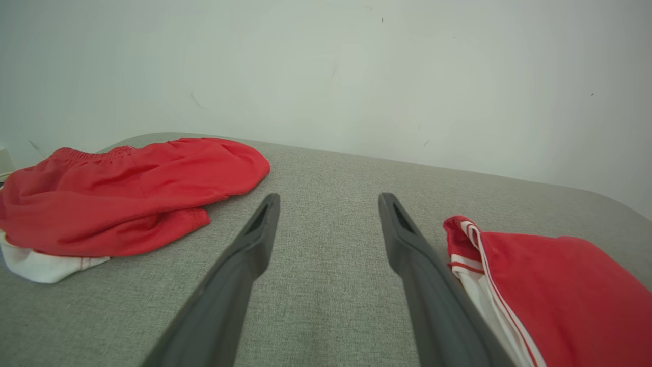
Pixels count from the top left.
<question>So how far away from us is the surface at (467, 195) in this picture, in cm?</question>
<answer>36.3 cm</answer>
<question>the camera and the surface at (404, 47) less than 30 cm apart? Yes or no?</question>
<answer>No</answer>
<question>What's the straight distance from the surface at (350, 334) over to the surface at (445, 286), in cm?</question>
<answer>13.1 cm</answer>
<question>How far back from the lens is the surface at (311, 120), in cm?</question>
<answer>58.5 cm</answer>
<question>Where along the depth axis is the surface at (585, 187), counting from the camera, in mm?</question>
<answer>671 mm</answer>
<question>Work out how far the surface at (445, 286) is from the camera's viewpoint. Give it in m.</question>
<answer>0.064 m</answer>
